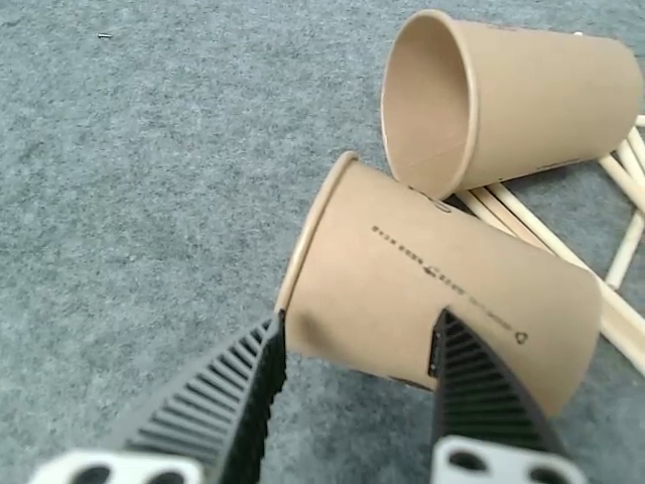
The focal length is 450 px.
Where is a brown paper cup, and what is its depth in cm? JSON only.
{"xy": [487, 103], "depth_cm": 15.1}
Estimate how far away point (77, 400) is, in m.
0.17
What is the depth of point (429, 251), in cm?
12.5
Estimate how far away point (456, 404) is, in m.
0.09
